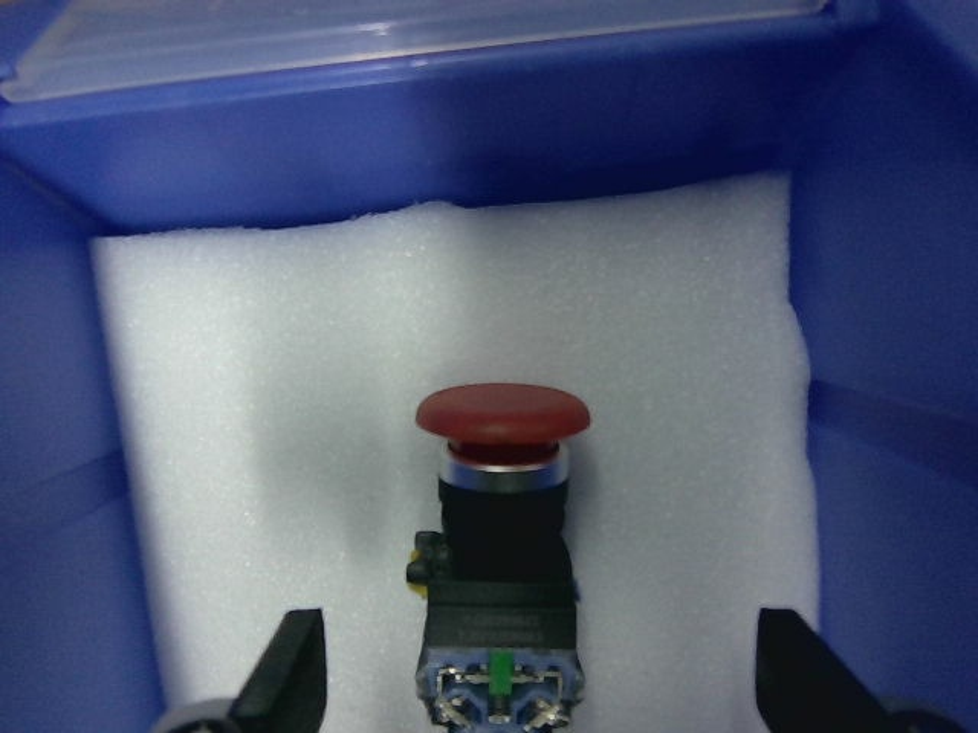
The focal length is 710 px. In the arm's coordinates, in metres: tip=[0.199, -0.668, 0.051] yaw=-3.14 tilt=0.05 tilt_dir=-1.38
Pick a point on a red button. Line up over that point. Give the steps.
Red button: pixel (503, 521)
Going straight down, the gripper lands at: (548, 623)
Gap right in the image ≈ -0.010 m
Gap up in the image ≈ 0.025 m
Image right, in the arm's axes = (cos(yaw), sin(yaw)) = (cos(-3.14), sin(-3.14)) = (-1.000, -0.002)
Image up, in the arm's axes = (-sin(yaw), cos(yaw)) = (0.002, -1.000)
Move = gap right × image right + gap up × image up = -0.010 × (-1.000, -0.002) + 0.025 × (0.002, -1.000) = (0.010, -0.025) m
Goal = tip + move = (0.199, -0.668) + (0.010, -0.025) = (0.209, -0.693) m
Distance to move = √(0.010² + (-0.025)²) = 0.027 m
Lined up before the move (within 0.02 m)? 0.027 ≥ 0.02, so no
